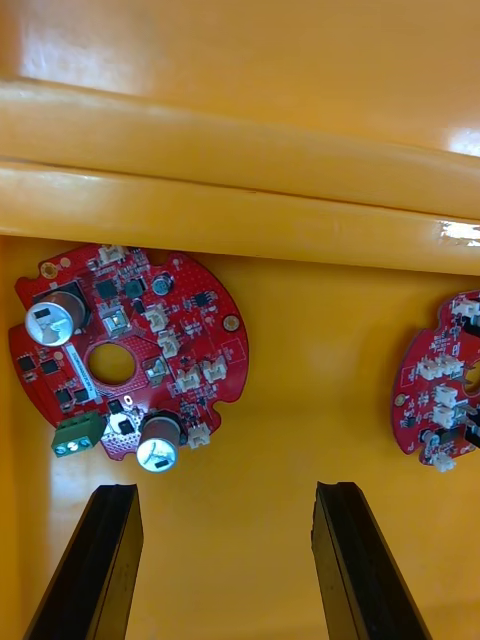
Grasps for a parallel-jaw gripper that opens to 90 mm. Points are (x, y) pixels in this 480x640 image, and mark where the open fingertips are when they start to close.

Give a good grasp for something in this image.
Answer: [[67, 394], [94, 458]]

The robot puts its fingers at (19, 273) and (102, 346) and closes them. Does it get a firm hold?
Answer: Yes

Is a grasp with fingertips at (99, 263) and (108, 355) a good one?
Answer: No

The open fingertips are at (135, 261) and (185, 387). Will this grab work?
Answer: No

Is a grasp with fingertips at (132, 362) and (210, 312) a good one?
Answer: Yes

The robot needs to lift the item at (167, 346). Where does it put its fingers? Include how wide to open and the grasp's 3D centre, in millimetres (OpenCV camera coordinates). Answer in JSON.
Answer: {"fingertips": [[127, 340], [198, 315]], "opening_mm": 28, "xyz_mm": [-25, 7, 147]}

